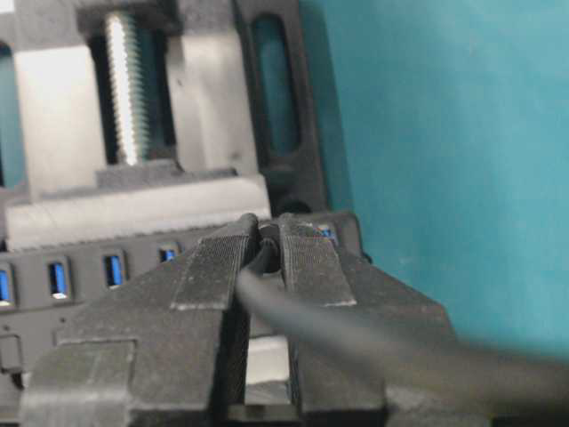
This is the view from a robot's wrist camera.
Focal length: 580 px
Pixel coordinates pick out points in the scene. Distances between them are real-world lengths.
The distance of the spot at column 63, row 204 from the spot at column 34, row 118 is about 0.051 m.
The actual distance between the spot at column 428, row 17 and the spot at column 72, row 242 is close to 0.208 m.
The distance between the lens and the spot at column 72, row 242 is 0.225 m.
